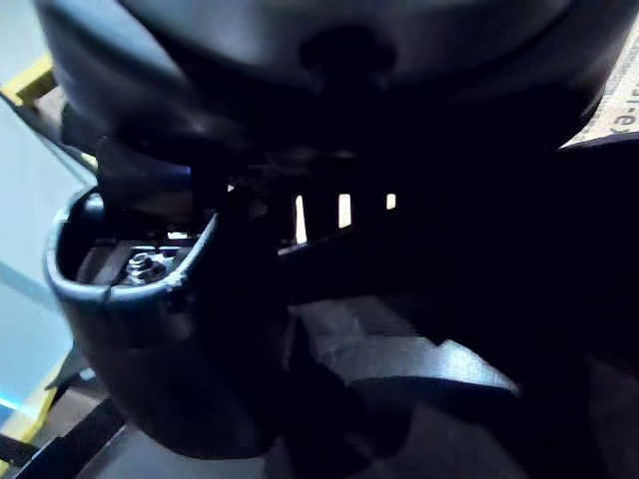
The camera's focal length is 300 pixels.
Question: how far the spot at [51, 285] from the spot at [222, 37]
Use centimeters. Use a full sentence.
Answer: distance from the spot at [51, 285] to the spot at [222, 37] is roughly 5.2 cm

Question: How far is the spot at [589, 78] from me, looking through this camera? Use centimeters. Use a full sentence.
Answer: The camera depth at the spot at [589, 78] is 5.2 cm.

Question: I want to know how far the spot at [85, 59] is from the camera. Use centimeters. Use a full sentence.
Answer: The spot at [85, 59] lies at roughly 4.7 cm from the camera.

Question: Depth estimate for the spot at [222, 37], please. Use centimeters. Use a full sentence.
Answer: Seen from the camera, the spot at [222, 37] lies at a depth of 4.9 cm.

